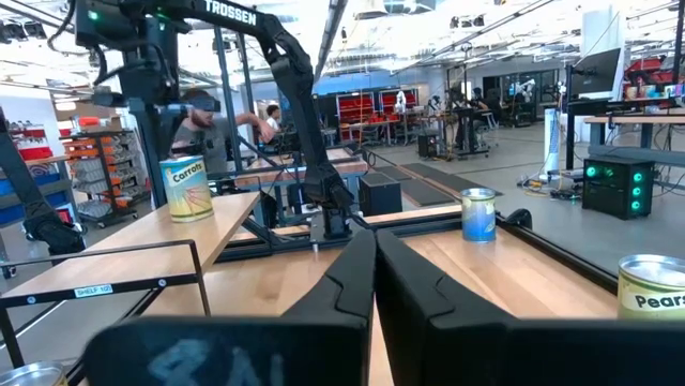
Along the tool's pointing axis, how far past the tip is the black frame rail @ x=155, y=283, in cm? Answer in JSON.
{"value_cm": 19.5}

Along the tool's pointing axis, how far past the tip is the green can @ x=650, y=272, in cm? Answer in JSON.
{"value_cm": 19.7}

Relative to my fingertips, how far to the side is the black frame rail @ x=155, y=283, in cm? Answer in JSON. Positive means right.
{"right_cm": -19.8}

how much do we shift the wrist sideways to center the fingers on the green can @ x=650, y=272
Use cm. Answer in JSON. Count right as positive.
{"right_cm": 29.8}

